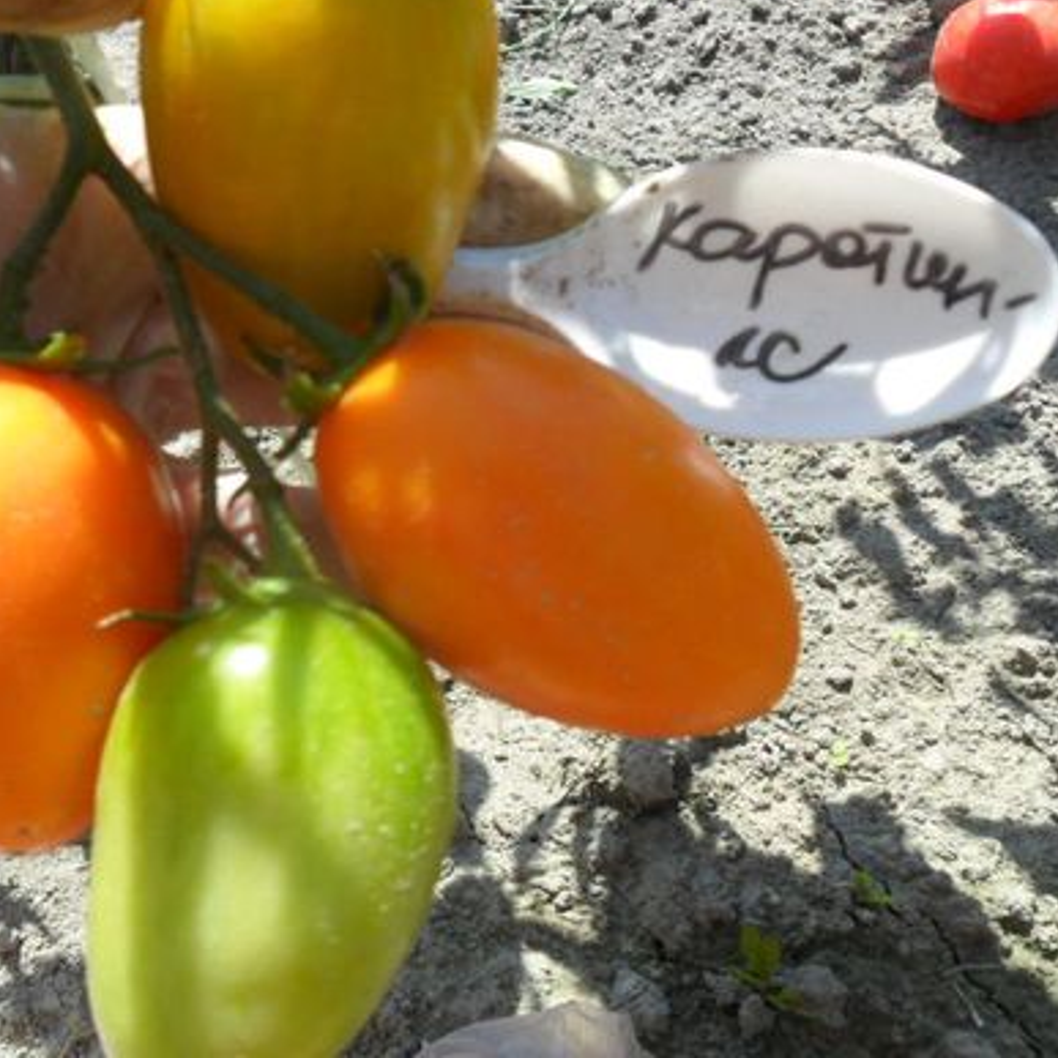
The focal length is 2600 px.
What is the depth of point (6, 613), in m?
0.262
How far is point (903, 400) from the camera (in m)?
0.316
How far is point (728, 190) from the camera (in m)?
0.318
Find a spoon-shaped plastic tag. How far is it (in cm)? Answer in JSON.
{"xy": [794, 293], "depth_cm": 32.2}
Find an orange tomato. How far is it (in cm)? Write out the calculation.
Position in the image: (556, 534)
Opposite edges: (348, 392), (780, 693)
Size in pixels = √((780 - 348)² + (693 - 392)²) = 527 px
Actual size ≈ 5.4 cm
Distance = focal length · actual size / size in pixels = 2600 · 5.4 / 527 = 26.6 cm
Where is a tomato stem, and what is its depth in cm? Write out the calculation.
Position in the image: (187, 323)
Opposite edges: (50, 39), (318, 575)
Size in pixels = √((318 - 50)² + (575 - 39)²) = 599 px
Actual size ≈ 6.6 cm
Distance = focal length · actual size / size in pixels = 2600 · 6.6 / 599 = 28.6 cm
